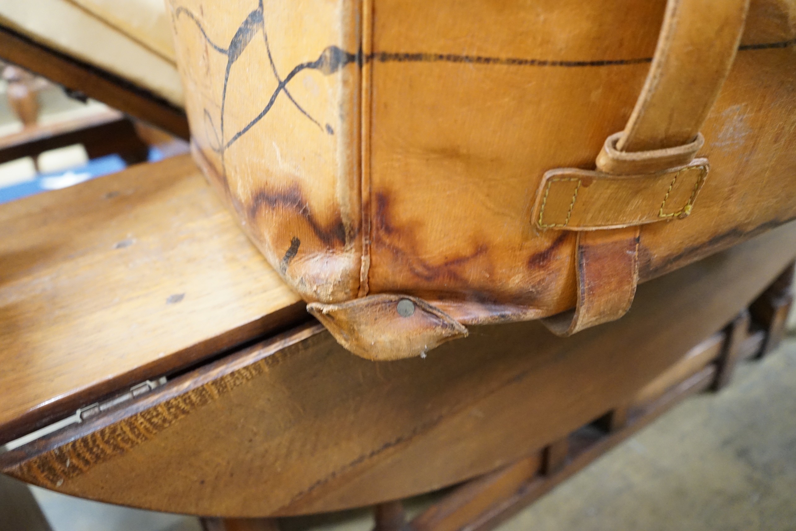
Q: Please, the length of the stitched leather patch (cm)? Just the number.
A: 7.7
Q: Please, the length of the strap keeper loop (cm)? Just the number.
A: 4.6
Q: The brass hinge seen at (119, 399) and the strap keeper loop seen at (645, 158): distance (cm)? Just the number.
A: 27.3
